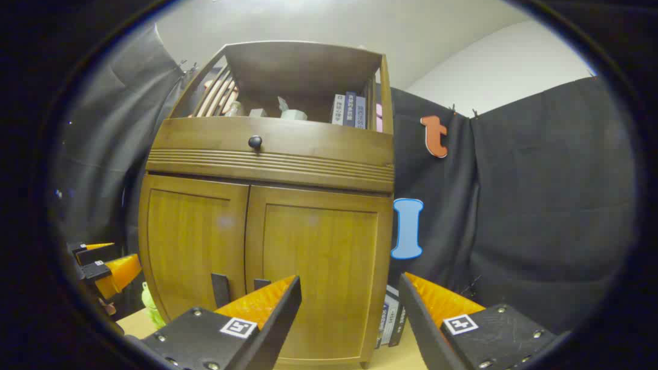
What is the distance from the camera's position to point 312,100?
854mm

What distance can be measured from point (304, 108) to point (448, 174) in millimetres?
923

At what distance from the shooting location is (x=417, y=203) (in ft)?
3.12

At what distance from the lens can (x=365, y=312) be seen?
326 millimetres

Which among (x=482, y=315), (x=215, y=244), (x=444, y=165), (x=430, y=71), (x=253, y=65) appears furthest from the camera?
(x=430, y=71)

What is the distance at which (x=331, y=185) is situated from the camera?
355 mm

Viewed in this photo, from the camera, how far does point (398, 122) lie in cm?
107.9

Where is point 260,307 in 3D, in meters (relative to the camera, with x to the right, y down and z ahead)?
(-0.045, 0.084, 0.092)

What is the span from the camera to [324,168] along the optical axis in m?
0.36

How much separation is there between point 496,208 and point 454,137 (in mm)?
625

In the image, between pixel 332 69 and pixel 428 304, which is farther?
pixel 332 69

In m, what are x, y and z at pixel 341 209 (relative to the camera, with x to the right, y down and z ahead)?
(0.024, 0.053, 0.359)

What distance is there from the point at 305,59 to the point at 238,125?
509mm

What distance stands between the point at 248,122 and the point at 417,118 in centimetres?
111.9

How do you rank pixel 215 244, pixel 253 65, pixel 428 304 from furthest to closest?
pixel 253 65 → pixel 215 244 → pixel 428 304

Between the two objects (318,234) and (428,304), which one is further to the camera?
(318,234)

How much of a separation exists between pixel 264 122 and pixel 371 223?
31.8 centimetres

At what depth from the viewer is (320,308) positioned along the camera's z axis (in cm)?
31.5

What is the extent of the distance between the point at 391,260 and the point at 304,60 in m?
1.12

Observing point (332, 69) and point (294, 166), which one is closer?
point (294, 166)

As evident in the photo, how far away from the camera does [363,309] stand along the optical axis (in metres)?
0.33

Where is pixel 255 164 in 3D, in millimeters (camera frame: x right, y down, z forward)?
(-137, -45, 343)

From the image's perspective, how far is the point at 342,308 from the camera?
0.32 m
